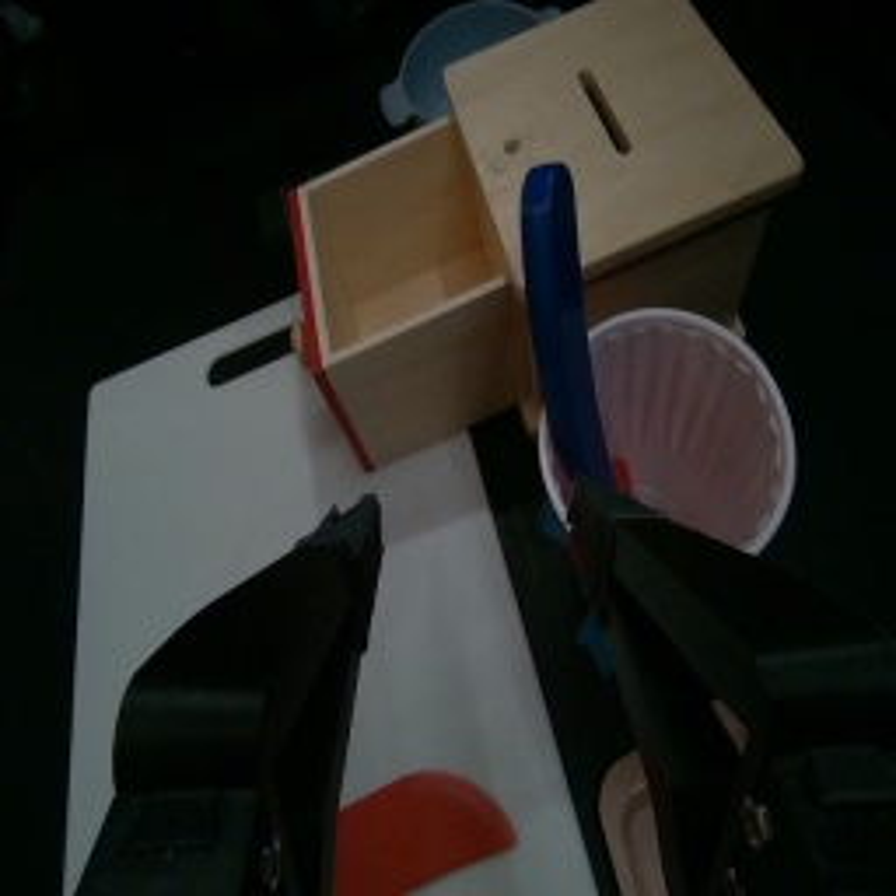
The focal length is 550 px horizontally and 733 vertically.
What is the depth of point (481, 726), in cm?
28.8
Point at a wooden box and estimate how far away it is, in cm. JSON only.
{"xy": [407, 253], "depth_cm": 38.7}
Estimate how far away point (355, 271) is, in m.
0.39
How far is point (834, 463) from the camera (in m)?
0.31
